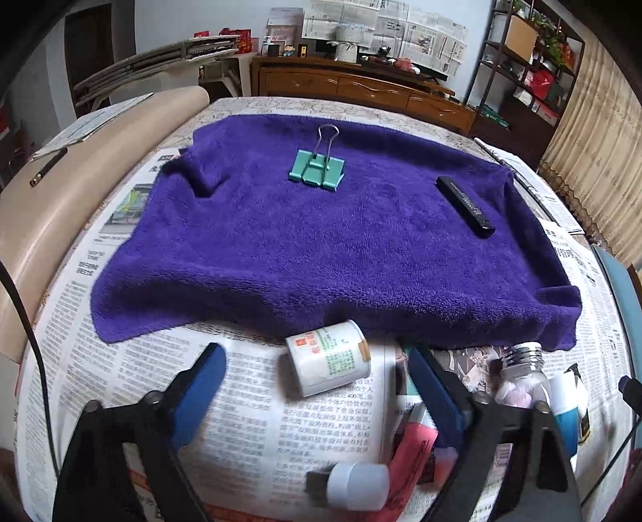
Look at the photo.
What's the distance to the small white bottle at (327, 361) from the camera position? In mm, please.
95 millimeters
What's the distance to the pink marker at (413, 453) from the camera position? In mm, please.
87 millimeters
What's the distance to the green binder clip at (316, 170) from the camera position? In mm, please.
192 millimeters
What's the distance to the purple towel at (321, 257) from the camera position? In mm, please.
154 millimeters
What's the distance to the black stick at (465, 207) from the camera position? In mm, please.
195 millimeters
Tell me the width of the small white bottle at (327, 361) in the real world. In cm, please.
3.2 centimeters
